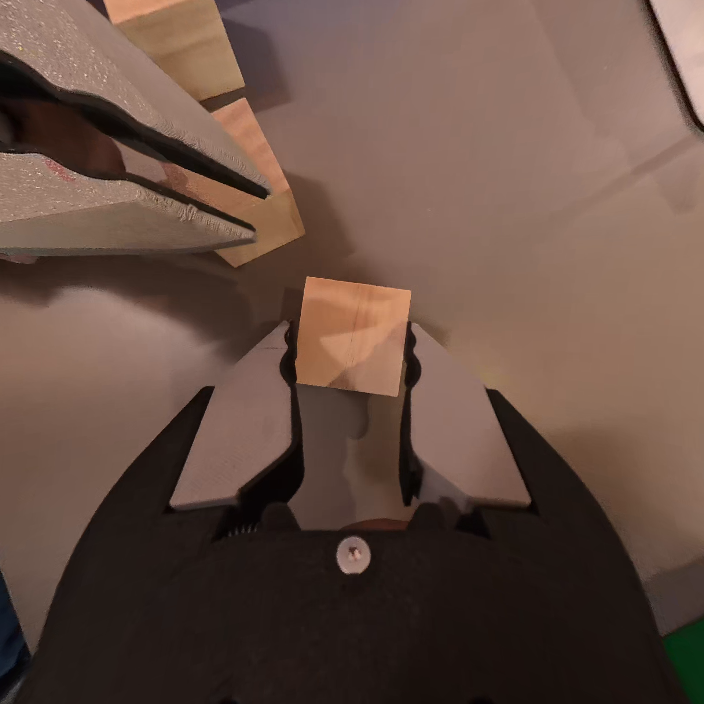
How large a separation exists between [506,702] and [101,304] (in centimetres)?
24.5

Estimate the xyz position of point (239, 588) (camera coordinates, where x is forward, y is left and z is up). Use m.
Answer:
(0.046, 0.017, -0.037)

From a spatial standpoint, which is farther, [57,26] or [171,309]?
[171,309]

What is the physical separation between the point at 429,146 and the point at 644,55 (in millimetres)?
157

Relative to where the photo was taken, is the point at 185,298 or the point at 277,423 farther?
the point at 185,298

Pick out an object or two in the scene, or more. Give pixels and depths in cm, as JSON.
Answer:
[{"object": "grey bench", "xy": [495, 228], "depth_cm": 19.2}]

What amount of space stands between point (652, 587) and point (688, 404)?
116 mm

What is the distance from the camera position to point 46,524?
0.182 meters

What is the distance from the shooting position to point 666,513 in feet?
0.608

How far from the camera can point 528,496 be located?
0.207 ft

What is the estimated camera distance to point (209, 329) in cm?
18.8

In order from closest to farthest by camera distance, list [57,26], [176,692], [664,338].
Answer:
[176,692] < [57,26] < [664,338]

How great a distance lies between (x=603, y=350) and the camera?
189mm

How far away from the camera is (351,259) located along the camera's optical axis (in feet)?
0.625

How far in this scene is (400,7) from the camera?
196 millimetres

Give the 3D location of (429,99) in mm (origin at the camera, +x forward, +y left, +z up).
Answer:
(194, -51, 166)

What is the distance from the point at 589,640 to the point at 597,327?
7.95 inches

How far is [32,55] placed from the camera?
6.2 centimetres
